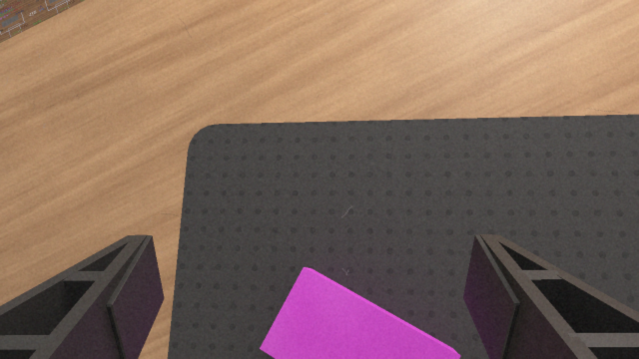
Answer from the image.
pixel 606,63 depth (from camera):
21 centimeters.
sensor-to-pixel 350,140 distance:
22 centimeters.
the block at 343,327 distance to camera:
18 centimeters.
the block at 343,327–pixel 112,83 distance:
18 centimeters.
pixel 183,319 camera distance:
21 centimeters.
distance from pixel 177,207 to pixel 350,140:
9 centimeters.
nearer of pixel 265,342 and pixel 112,83:
Pixel 265,342.
